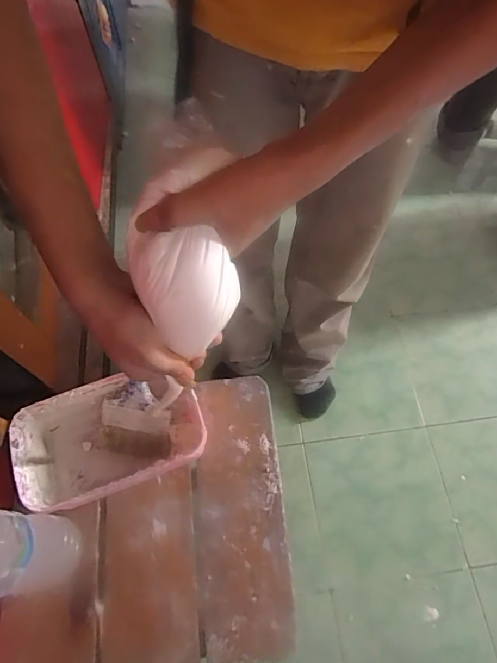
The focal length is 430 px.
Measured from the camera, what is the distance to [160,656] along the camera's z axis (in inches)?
17.00

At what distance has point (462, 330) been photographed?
113.4 centimetres

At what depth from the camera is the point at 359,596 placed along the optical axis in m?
0.895

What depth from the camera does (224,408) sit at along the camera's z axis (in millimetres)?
529

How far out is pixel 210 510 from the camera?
1.602 feet

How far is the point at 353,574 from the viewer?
911 millimetres

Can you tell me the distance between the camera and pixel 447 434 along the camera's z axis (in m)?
1.027

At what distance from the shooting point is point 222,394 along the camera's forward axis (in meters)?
0.535

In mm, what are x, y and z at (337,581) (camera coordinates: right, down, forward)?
(185, 519, 906)

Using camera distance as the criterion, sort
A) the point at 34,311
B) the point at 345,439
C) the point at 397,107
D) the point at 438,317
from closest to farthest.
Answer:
the point at 397,107 < the point at 34,311 < the point at 345,439 < the point at 438,317

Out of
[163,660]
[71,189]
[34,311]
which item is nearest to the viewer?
[71,189]

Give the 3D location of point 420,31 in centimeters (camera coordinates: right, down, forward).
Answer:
(12.2, -21.3, 30.1)

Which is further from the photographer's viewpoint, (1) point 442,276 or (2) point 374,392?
(1) point 442,276

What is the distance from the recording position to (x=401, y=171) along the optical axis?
547mm

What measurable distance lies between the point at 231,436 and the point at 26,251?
67.1 centimetres

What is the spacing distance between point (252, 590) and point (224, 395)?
0.208m

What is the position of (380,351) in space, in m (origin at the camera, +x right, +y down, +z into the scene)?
(0.346, 0.052, 1.123)

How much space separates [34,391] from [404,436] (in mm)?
795

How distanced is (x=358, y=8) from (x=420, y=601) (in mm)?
1026

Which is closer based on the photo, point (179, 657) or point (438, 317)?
point (179, 657)

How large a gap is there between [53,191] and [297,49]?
0.268 m

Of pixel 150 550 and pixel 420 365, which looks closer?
pixel 150 550

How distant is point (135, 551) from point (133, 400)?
15.9cm
